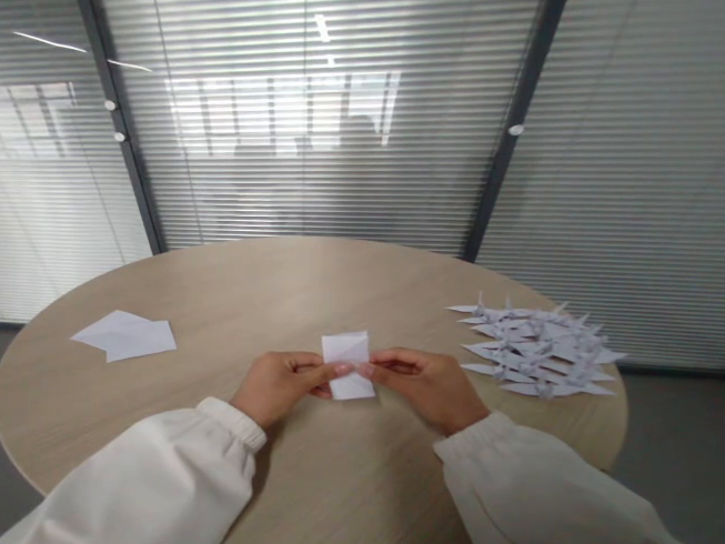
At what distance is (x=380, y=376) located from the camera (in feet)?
1.10

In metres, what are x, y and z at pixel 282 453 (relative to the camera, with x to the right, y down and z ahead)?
(-0.072, 0.220, 0.305)

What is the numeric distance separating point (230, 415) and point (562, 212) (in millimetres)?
1237

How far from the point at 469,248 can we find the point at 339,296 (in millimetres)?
766

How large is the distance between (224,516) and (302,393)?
0.405 feet

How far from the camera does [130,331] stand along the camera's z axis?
1.499 ft

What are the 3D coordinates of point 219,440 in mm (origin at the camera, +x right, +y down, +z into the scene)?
(-104, 166, 239)

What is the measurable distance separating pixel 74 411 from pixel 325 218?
1.77m

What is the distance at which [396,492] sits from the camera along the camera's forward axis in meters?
0.29

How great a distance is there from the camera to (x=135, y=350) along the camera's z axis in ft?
1.37

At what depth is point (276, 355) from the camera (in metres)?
0.32

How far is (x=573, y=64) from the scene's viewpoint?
39.91 inches

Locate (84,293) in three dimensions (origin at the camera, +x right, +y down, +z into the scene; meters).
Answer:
(-0.504, 0.051, 0.556)

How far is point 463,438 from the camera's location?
28.7 centimetres

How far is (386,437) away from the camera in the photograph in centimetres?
33.7

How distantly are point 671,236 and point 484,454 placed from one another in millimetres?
1354

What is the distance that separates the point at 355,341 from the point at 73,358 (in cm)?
37.2

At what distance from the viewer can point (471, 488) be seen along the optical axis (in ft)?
0.88
